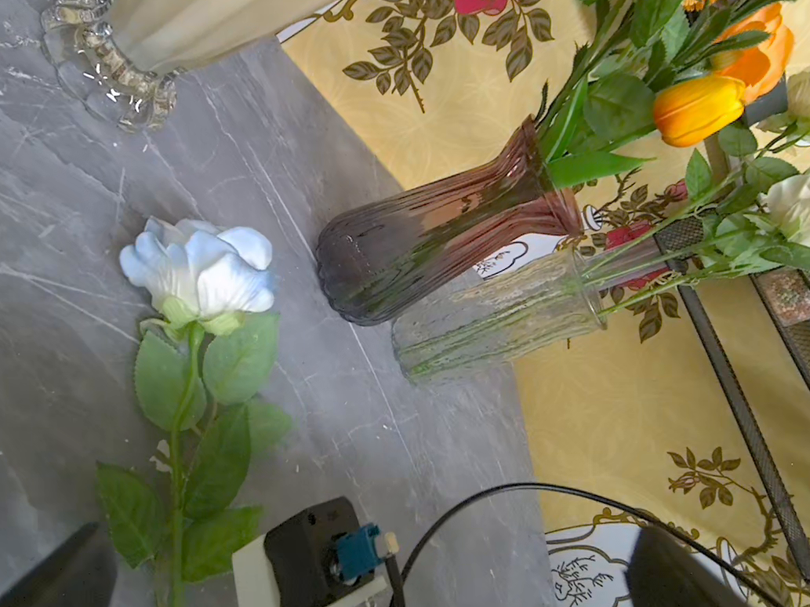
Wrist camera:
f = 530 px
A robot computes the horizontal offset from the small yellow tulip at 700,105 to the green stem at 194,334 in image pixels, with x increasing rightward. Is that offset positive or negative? negative
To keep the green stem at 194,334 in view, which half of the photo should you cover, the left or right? right
